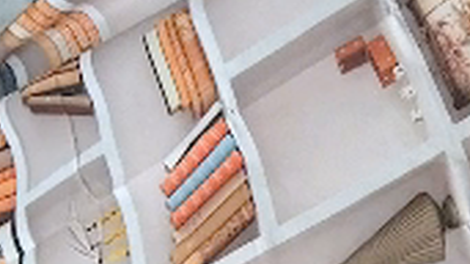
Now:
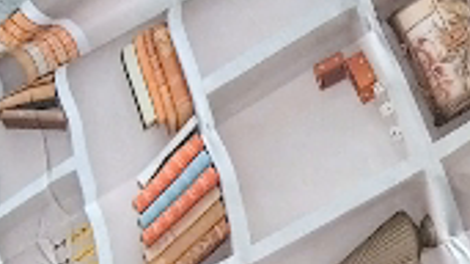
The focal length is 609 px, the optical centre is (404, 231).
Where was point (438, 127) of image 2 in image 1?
[458, 110]
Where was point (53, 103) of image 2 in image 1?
[79, 88]
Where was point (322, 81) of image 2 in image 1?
[344, 64]
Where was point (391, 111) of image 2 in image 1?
[412, 94]
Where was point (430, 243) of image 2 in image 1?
[452, 223]
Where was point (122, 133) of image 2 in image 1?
[148, 118]
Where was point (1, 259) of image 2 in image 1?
[34, 242]
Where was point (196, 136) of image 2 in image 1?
[221, 120]
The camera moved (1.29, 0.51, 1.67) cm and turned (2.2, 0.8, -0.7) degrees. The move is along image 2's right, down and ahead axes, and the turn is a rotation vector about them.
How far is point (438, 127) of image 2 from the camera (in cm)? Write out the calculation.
Same point in image 1: (458, 110)
Lens distortion: small, but non-square pixels can throw off triangulation
Depth by eye ≈ 56.8 cm
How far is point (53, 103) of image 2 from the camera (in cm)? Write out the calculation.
Same point in image 1: (79, 88)
Lens distortion: small, but non-square pixels can throw off triangulation
Depth by eye ≈ 76.3 cm
